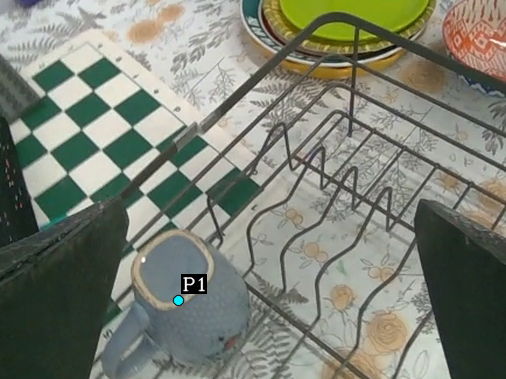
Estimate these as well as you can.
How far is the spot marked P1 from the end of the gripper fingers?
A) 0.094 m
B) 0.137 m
B

